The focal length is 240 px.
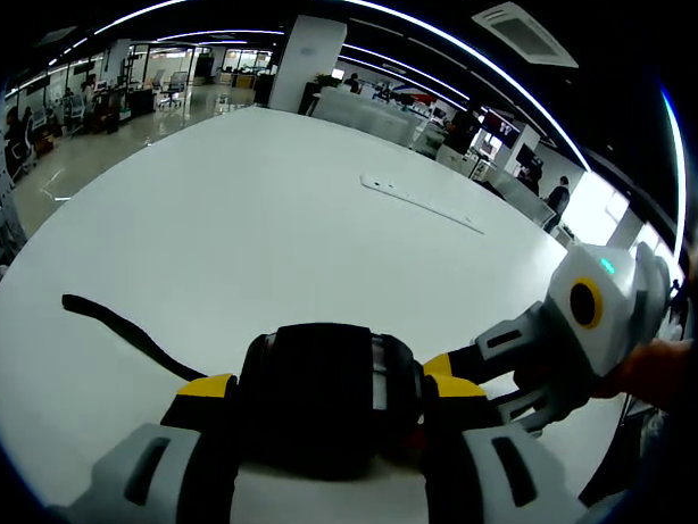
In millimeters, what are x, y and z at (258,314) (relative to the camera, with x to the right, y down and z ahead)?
(-69, 40, 171)

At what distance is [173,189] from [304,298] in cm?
23.7

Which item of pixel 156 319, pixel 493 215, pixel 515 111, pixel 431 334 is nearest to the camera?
pixel 156 319

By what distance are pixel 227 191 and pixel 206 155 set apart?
0.496 ft

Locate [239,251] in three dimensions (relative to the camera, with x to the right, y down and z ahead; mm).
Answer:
(-103, -10, 210)

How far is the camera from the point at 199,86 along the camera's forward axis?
144.00 inches

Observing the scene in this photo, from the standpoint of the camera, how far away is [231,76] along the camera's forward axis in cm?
399.7

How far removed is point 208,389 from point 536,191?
11.577 feet

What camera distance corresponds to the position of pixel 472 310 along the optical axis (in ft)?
0.86

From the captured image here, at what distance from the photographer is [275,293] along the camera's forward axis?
19.1 cm

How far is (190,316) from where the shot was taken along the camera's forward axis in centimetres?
14.7

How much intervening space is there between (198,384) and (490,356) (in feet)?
0.55

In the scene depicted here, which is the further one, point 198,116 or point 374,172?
point 198,116

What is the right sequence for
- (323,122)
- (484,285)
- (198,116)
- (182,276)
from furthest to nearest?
(198,116), (323,122), (484,285), (182,276)

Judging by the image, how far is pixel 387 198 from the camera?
0.42m

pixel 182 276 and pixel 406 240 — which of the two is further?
pixel 406 240

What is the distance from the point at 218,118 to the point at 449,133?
2.74m

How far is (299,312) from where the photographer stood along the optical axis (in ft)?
0.61

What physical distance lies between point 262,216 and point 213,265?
0.09m

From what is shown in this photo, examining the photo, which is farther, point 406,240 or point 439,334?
point 406,240

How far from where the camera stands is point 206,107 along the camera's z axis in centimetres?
323.5

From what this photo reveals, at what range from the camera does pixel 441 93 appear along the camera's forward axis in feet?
15.54

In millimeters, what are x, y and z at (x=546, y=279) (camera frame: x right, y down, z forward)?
(526, 41, 477)
